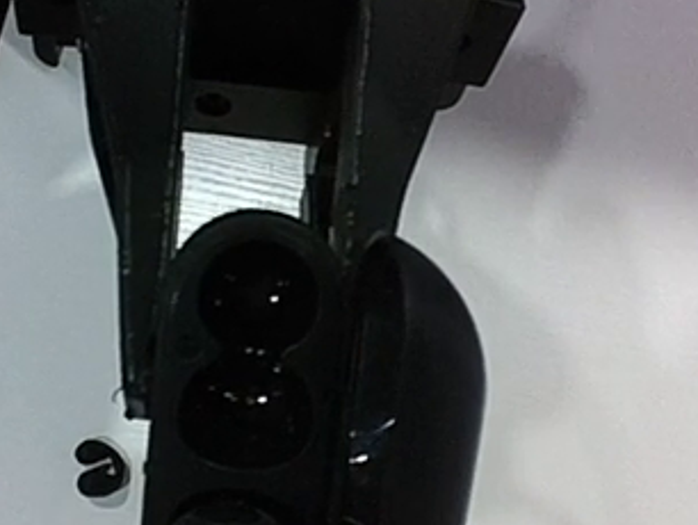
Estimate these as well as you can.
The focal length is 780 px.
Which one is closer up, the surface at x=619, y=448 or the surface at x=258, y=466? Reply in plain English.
The surface at x=258, y=466, it seems.
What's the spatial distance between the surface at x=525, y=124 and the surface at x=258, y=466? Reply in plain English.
Best guess: 412 millimetres.
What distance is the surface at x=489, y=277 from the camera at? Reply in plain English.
434 millimetres from the camera.
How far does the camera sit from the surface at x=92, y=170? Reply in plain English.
I'd say 378 millimetres.
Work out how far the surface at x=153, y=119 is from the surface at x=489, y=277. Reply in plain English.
Estimated: 341 millimetres.
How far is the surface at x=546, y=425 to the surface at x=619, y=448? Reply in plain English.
I get 53 millimetres.
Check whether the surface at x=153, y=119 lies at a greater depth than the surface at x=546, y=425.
Nope
